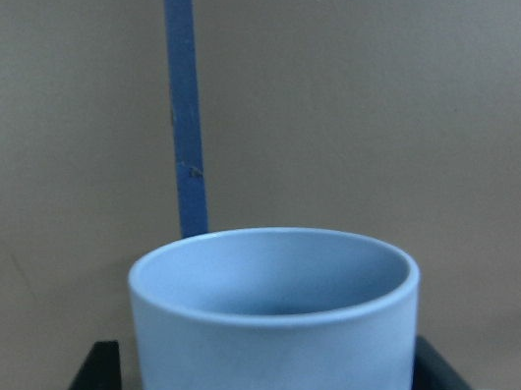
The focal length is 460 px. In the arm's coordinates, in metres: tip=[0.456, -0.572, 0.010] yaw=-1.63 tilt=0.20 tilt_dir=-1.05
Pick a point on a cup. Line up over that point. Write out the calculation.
Cup: at (266, 323)
Going straight down, the gripper lands at: (249, 338)
Offset right in the image: about -0.010 m (measured in the arm's xy plane; from this camera angle, the point appears right of the landing spot)
Offset up in the image: about 0.025 m
Image right, in the arm's axes = (cos(yaw), sin(yaw)) = (cos(-1.63), sin(-1.63)) = (-0.059, -0.998)
Image up, in the arm's axes = (-sin(yaw), cos(yaw)) = (0.998, -0.059)
Move = offset right * image right + offset up * image up = -0.010 * (-0.059, -0.998) + 0.025 * (0.998, -0.059) = (0.026, 0.009) m
Goal = tip + move = (0.456, -0.572) + (0.026, 0.009) = (0.482, -0.563) m
Distance to move = sqrt(0.026^2 + 0.009^2) = 0.028 m
Lined up to begin with (within 0.02 m)? 0.028 >= 0.02, so no
